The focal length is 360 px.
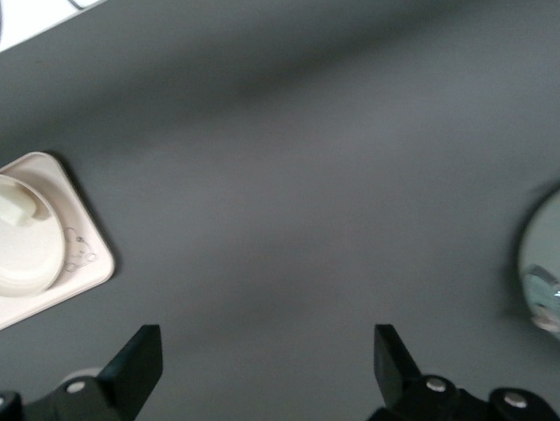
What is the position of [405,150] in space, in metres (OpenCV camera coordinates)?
(0.176, -0.083, 0.504)

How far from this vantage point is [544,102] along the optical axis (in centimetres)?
47.3

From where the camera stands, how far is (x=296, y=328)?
1.892ft

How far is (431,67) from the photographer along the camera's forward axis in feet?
1.57

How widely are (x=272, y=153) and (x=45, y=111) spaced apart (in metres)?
0.35

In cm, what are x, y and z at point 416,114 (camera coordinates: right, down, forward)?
(18.6, -13.2, 49.3)

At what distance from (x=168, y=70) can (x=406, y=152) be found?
1.167 feet

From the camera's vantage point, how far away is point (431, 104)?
0.49 m

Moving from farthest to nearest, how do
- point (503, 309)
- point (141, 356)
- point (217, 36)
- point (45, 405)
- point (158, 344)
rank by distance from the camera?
point (503, 309)
point (217, 36)
point (158, 344)
point (141, 356)
point (45, 405)

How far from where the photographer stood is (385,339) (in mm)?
133

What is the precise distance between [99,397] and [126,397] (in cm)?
2.1

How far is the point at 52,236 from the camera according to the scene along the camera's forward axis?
582 mm

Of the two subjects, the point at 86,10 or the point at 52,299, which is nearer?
the point at 86,10

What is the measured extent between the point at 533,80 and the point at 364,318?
405 millimetres

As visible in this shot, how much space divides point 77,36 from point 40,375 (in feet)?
1.88

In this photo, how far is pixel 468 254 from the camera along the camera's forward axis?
20.67 inches

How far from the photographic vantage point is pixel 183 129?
0.53 m

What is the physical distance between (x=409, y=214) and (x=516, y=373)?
0.31 meters

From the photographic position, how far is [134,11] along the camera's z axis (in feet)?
1.65

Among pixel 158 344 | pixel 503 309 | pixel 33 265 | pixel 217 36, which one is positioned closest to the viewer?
pixel 158 344

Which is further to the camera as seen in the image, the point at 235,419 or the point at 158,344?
the point at 235,419

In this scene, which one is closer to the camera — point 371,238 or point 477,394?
point 371,238

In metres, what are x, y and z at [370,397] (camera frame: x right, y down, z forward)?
(0.147, 0.305, 0.589)
